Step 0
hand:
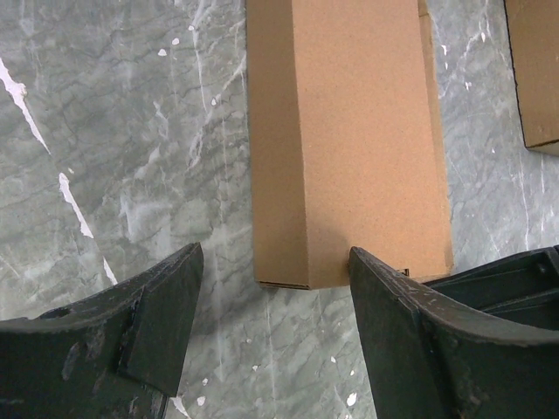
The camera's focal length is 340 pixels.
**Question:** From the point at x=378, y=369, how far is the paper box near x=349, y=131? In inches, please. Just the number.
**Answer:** 4.1

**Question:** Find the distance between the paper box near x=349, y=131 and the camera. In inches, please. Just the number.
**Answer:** 6.5

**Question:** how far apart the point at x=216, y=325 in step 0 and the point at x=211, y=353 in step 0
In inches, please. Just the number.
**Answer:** 0.5

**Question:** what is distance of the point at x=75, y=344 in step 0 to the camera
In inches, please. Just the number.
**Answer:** 2.4

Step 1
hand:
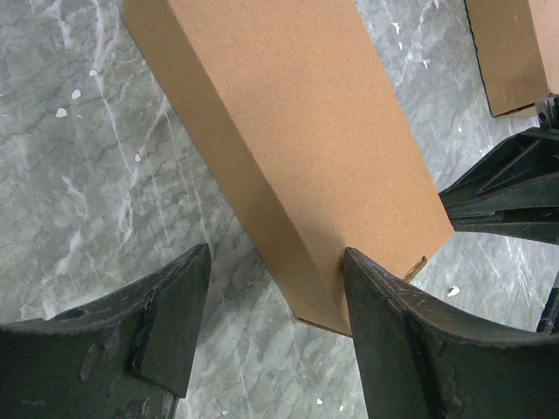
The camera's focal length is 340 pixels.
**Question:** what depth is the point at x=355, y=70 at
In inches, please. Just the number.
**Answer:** 6.5

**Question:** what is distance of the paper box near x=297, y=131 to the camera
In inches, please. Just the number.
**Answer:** 5.7

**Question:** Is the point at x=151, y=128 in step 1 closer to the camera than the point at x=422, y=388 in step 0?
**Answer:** No.

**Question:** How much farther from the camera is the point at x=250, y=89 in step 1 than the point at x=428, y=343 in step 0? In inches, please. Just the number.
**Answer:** 2.3

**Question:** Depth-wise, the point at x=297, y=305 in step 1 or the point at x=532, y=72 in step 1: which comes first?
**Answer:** point at x=297, y=305 in step 1

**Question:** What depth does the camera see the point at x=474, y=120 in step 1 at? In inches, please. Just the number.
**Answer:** 12.8

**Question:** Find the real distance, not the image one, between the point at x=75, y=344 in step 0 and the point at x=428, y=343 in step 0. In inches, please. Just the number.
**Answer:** 2.9

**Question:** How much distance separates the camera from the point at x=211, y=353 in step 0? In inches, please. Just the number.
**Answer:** 6.7

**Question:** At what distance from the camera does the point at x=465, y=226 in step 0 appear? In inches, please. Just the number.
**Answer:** 11.4

